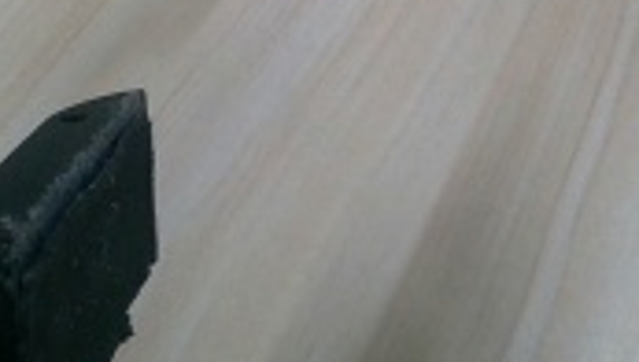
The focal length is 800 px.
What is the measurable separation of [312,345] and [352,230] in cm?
2.3

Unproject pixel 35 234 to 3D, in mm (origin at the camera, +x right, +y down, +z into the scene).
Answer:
(-24, 4, 69)

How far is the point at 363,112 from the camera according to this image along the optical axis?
0.17m

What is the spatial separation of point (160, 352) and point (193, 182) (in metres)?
0.03

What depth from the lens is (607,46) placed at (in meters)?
0.18

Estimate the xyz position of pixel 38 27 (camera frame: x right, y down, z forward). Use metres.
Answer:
(-0.060, -0.033, 0.172)

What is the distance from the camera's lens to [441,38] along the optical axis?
0.578 ft

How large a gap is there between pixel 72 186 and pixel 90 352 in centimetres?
1.6

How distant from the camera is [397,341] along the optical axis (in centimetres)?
15.1

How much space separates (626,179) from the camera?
0.17m

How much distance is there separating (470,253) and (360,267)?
2.2 cm

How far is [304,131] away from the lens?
166 millimetres

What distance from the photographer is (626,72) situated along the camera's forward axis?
6.91 inches

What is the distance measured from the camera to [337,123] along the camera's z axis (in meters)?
0.17

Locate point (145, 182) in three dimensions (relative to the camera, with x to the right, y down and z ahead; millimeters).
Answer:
(-19, 0, 92)

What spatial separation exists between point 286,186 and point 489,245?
0.04m

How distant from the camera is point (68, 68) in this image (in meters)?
0.17
